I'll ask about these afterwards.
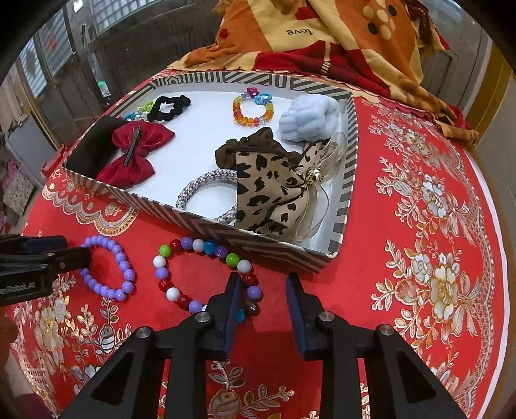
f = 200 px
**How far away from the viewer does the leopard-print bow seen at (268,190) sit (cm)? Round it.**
The leopard-print bow seen at (268,190) sits about 10 centimeters away.

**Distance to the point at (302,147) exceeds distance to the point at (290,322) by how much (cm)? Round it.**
Estimated 7 centimeters.

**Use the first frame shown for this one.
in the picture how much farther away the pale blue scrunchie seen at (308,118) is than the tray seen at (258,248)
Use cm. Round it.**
About 3 centimeters further away.

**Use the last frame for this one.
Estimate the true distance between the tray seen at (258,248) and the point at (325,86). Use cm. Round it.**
Best guess: 23 centimeters.

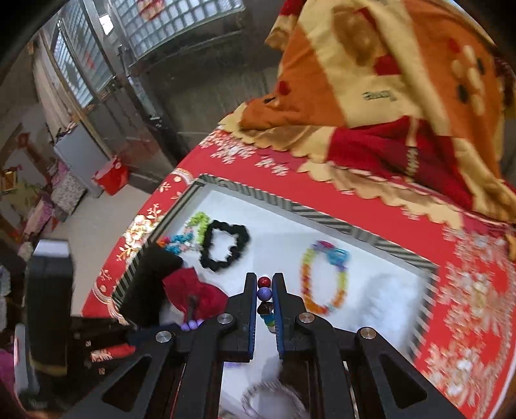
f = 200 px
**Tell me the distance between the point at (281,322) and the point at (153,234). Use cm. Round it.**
My estimate is 22 centimeters.

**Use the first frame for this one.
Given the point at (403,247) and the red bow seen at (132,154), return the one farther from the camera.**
The red bow seen at (132,154) lies farther out.

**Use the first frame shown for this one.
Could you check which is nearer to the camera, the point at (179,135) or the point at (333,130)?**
The point at (333,130) is closer.

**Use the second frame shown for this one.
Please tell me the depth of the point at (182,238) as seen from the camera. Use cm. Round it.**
25 centimeters, roughly.

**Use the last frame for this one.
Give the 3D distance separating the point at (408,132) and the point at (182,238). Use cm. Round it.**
Approximately 40 centimeters.

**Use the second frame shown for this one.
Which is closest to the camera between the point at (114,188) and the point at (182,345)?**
Should be the point at (182,345).

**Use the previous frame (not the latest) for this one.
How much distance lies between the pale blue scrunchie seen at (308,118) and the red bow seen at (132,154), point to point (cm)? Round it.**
18 centimeters or so.

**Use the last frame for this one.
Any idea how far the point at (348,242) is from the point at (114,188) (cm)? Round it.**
Roughly 249 centimeters in a straight line.

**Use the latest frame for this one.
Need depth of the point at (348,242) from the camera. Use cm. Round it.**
21 centimeters from the camera.

